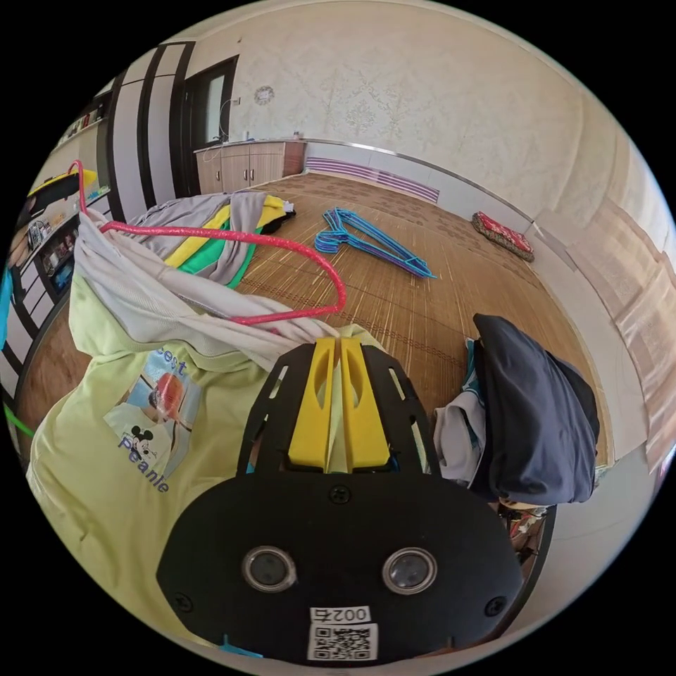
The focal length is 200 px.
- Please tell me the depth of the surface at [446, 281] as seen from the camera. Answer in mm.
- Looks like 600 mm.
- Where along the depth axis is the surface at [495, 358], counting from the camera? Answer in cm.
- Depth: 26.3 cm.
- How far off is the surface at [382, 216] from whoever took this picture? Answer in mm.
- About 923 mm.
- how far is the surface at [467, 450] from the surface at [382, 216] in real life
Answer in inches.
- About 42.6 in.
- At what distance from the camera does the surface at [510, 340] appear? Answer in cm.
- 26.9 cm or so.
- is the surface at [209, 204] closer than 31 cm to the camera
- No
